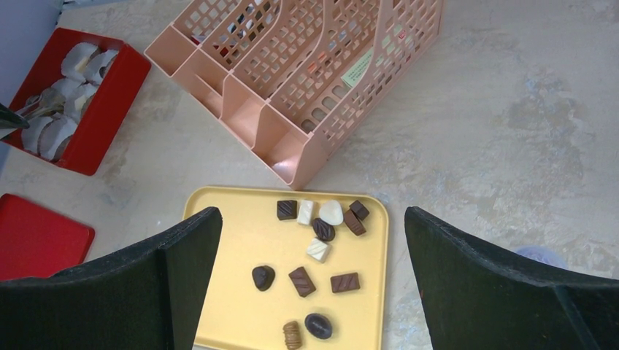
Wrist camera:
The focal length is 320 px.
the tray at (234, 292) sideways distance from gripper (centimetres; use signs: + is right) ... -11.1
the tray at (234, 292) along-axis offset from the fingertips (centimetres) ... 7.1
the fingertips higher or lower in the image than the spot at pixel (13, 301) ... higher
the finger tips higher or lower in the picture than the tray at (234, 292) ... higher
